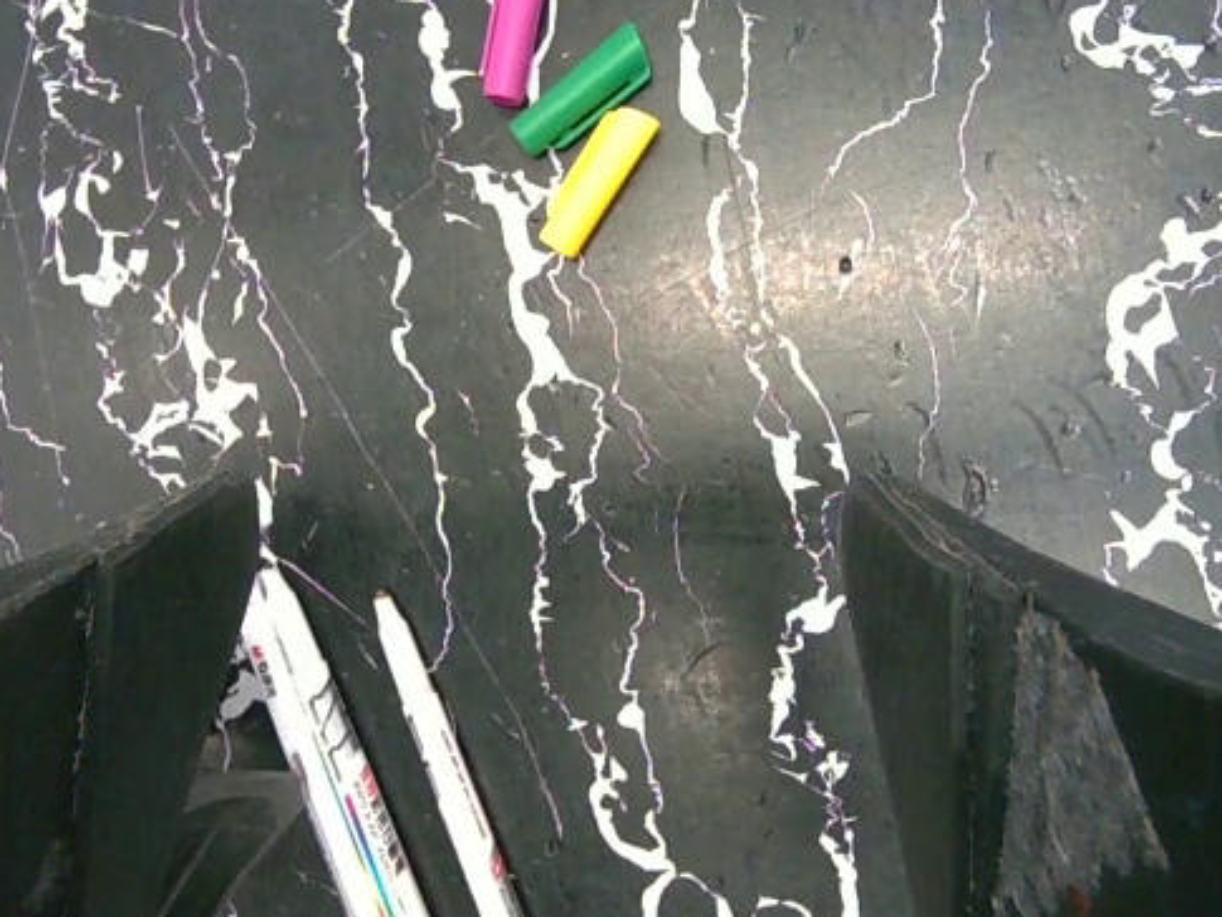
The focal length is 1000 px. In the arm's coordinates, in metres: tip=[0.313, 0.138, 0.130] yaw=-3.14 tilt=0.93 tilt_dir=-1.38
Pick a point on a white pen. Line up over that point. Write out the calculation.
White pen: at (462, 812)
Where the gripper would land: (663, 455)
Error right in the image ≈ -0.052 m
Error up in the image ≈ -0.095 m
Image right, in the arm's axes = (cos(yaw), sin(yaw)) = (cos(-3.14), sin(-3.14)) = (-1.000, -0.002)
Image up, in the arm's axes = (-sin(yaw), cos(yaw)) = (0.002, -1.000)
Move = error right × image right + error up × image up = -0.052 × (-1.000, -0.002) + (-0.095) × (0.002, -1.000) = (0.052, 0.095) m
New position = tip + move = (0.313, 0.138) + (0.052, 0.095) = (0.365, 0.233) m
Length of the move = √(0.052² + 0.095²) = 0.108 m
Lined up before moving (within 0.02 m)? 0.108 ≥ 0.02, so no
